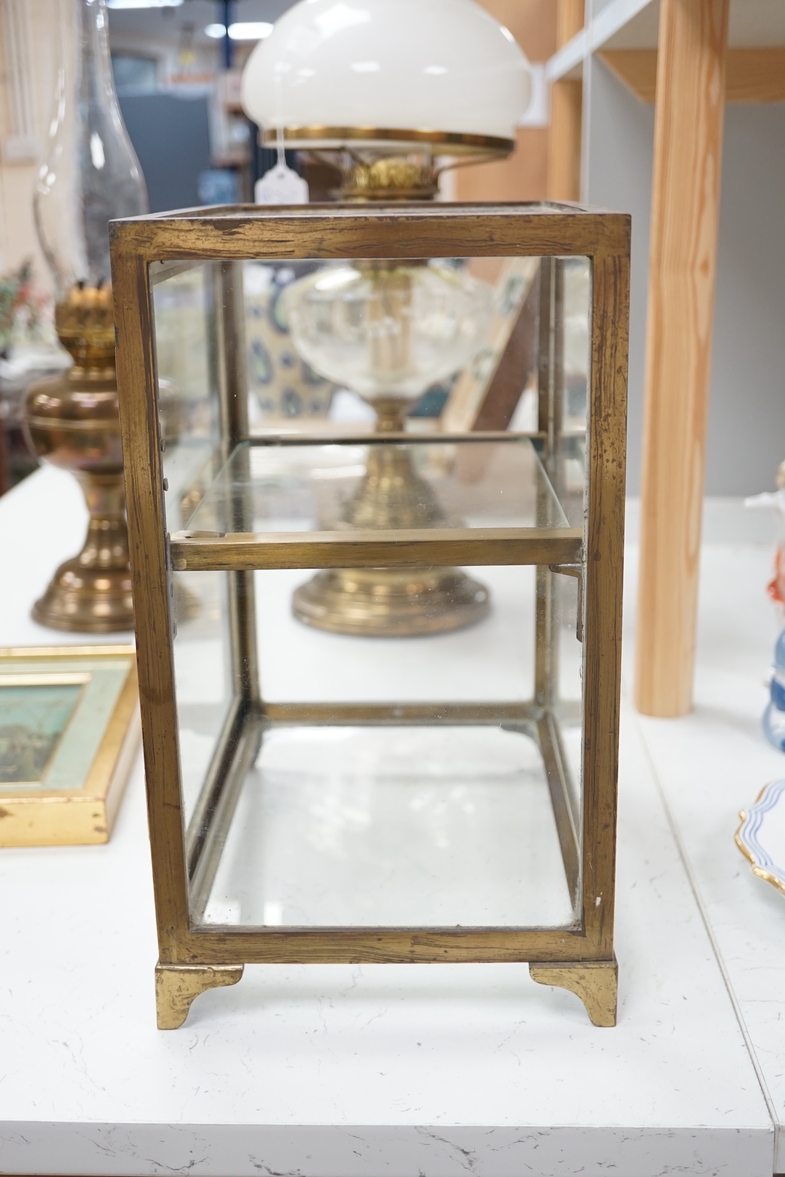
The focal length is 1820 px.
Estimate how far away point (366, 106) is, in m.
1.280
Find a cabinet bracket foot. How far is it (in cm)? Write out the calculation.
Position in the image: (187, 988)
Edges: (155, 1006), (240, 964)
Apparent size = sqrt((240 - 155)^2 + (1006 - 964)^2) = 95 px
Real size: about 4.8 cm
Distance from the camera = focal length * real size / apparent size = 1820 * 4.8 / 95 = 92.0 cm
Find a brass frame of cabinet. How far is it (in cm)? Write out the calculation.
Position in the image: (246, 551)
Edges: (370, 210), (382, 957)
Apparent size = sqrt((382 - 370)^2 + (957 - 210)^2) = 747 px
Real size: about 36.3 cm
Distance from the camera = focal length * real size / apparent size = 1820 * 36.3 / 747 = 88.4 cm
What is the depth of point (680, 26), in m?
1.158
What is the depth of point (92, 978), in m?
0.961
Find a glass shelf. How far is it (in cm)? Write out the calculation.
Position in the image: (405, 528)
Edges: (172, 532), (560, 504)
Apparent size = sqrt((560 - 172)^2 + (532 - 504)^2) = 389 px
Real size: about 20.6 cm
Distance from the camera = focal length * real size / apparent size = 1820 * 20.6 / 389 = 96.4 cm
